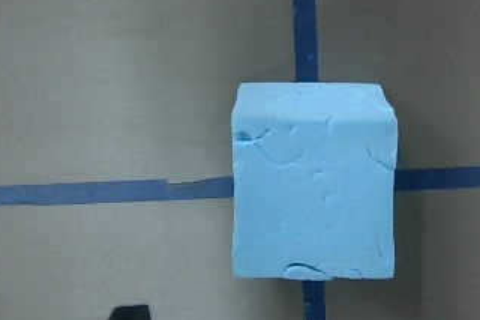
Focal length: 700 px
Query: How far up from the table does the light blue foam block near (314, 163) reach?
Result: 61mm
